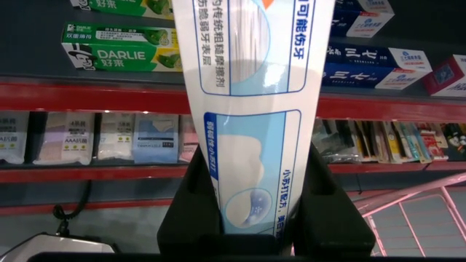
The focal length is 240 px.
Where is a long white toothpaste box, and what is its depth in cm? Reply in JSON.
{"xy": [361, 65], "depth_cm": 33.3}
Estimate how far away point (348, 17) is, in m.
0.397
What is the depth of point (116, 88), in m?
0.306
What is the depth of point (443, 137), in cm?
98.3
